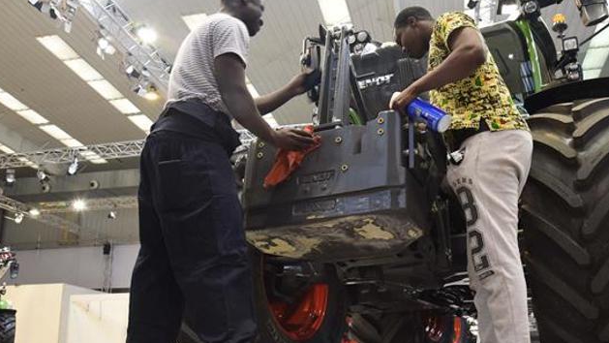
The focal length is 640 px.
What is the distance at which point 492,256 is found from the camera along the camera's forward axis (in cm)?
204

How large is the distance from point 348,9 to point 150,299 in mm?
9586

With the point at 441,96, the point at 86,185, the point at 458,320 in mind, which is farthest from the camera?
the point at 86,185

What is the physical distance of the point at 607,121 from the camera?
2228mm

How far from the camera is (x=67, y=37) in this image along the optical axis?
1232 cm

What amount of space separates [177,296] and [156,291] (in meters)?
0.09

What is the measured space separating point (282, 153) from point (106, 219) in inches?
880

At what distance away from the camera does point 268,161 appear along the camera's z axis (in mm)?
2166

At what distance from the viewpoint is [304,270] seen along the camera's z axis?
8.55ft

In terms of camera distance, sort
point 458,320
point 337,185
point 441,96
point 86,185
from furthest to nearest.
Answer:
point 86,185 > point 458,320 > point 441,96 > point 337,185

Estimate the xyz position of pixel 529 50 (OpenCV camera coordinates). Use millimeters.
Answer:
(1079, -579, 3040)

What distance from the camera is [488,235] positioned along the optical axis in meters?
2.06

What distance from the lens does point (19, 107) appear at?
1573cm

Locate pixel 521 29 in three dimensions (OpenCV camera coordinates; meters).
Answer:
(1.04, -0.68, 3.03)

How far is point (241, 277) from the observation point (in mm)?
1995

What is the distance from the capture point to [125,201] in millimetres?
20803

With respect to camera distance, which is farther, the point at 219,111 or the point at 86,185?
the point at 86,185

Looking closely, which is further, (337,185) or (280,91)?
(280,91)

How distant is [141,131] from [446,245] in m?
15.6

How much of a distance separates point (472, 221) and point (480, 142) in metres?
0.27

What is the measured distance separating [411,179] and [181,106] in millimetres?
795

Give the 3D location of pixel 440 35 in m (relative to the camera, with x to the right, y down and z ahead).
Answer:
(0.50, -0.50, 2.35)
